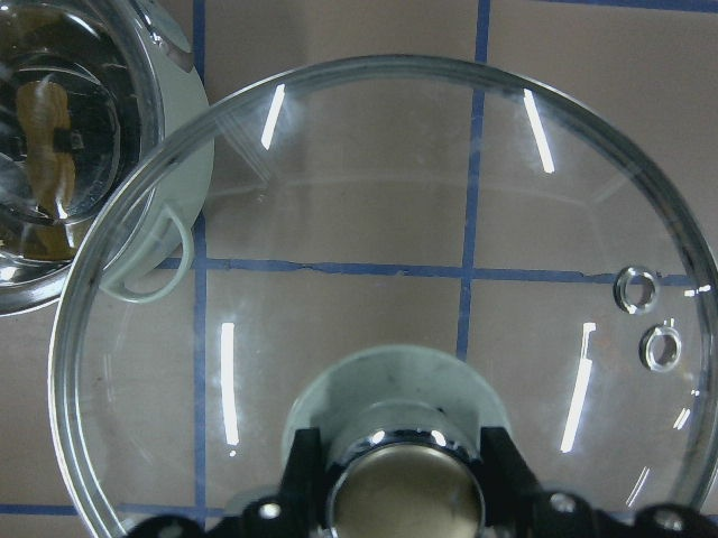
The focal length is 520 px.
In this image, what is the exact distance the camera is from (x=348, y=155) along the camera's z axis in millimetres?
439

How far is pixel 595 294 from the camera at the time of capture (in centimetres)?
47.3

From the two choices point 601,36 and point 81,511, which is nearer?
point 81,511

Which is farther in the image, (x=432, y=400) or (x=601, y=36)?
(x=601, y=36)

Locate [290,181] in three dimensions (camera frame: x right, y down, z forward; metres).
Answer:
(-0.061, -0.076, 0.449)

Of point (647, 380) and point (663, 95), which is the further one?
point (663, 95)

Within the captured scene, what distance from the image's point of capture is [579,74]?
1.473ft

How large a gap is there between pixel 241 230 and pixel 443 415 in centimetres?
34.8

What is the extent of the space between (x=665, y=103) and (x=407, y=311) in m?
0.290

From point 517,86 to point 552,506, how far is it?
0.132m

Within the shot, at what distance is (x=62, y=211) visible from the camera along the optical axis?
406 millimetres

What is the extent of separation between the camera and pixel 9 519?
1.609 ft

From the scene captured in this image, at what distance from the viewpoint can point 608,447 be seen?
441mm

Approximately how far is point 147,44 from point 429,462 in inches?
11.74

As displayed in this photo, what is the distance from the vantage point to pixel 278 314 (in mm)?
469

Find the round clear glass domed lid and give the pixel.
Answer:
(370, 223)

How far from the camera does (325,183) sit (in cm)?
45.2

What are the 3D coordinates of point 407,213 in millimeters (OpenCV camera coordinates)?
(41, -49, 462)
